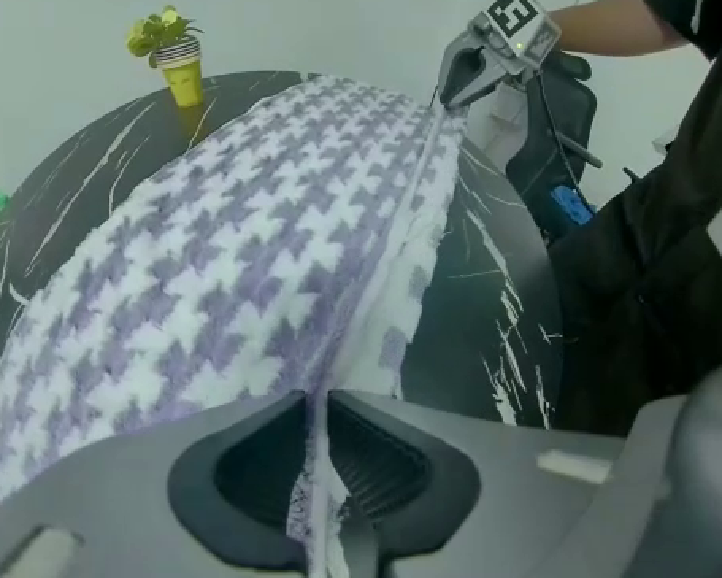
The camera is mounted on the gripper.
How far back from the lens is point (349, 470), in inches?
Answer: 3.7 inches
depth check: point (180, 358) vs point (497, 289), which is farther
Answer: point (497, 289)
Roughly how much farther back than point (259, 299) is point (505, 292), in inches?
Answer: 2.4 inches
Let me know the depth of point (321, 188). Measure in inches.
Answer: 8.3 inches
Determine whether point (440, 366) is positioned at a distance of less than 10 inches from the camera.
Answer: yes
